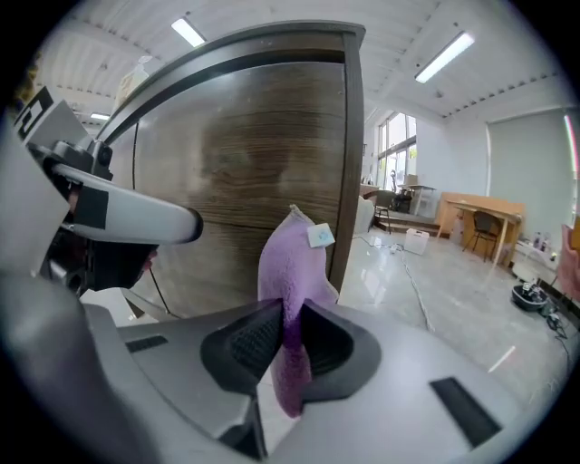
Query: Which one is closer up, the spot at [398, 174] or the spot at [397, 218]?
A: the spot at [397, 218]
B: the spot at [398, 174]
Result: A: the spot at [397, 218]
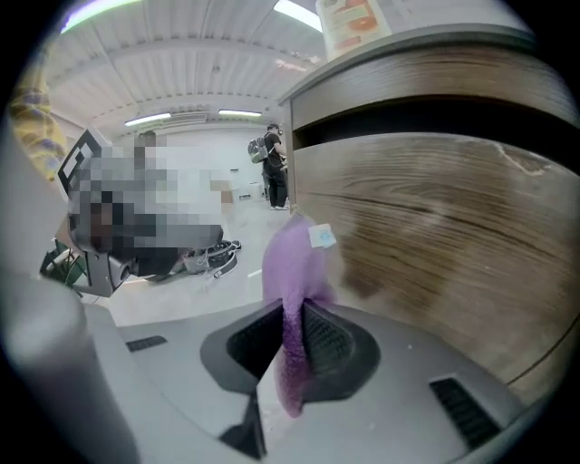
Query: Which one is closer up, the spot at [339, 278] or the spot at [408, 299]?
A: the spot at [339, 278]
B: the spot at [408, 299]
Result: B: the spot at [408, 299]
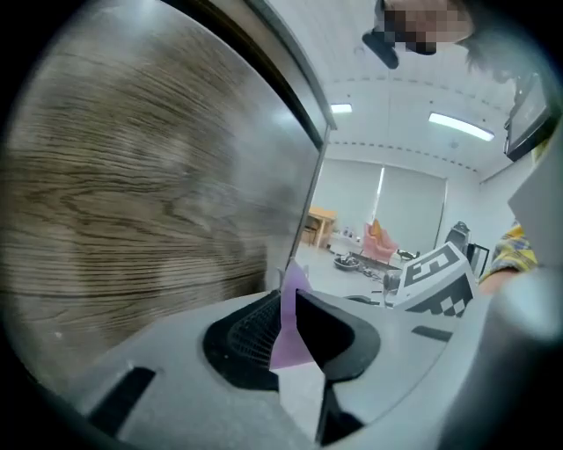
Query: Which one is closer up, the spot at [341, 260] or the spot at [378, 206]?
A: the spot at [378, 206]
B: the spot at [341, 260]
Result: B: the spot at [341, 260]
